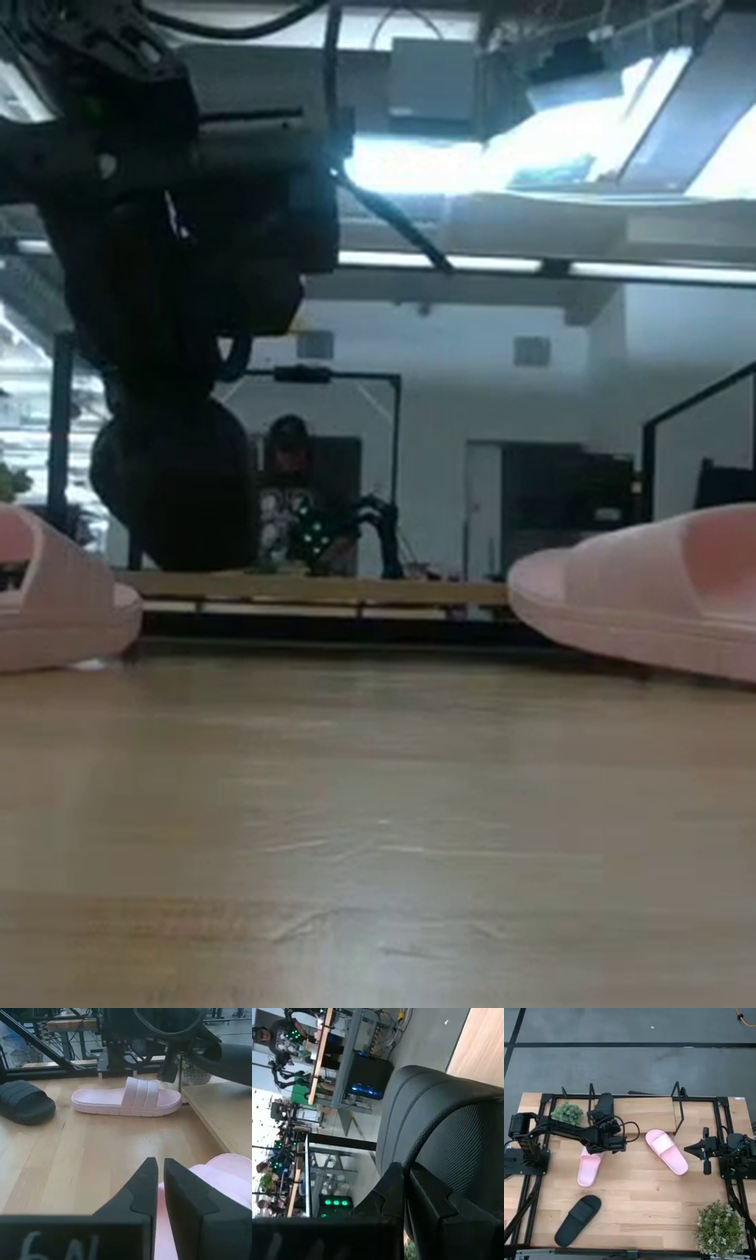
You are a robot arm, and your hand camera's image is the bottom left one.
* **the slide at <243, 1065> side-to-side offset from the fingertips:** right 18.1 centimetres
* **wrist image vertical delta from the gripper's centerline to the slide at <243, 1065>:** up 2.5 centimetres
* **tool tip to the slide at <243, 1065> along axis:** 35.0 centimetres
